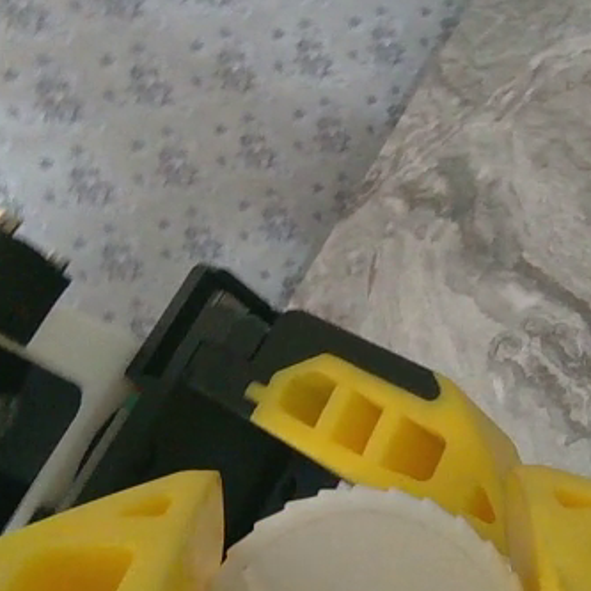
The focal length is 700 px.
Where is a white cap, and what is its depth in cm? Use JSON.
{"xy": [359, 575], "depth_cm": 7.8}
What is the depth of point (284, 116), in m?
0.750
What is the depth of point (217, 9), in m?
0.691
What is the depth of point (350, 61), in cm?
76.1
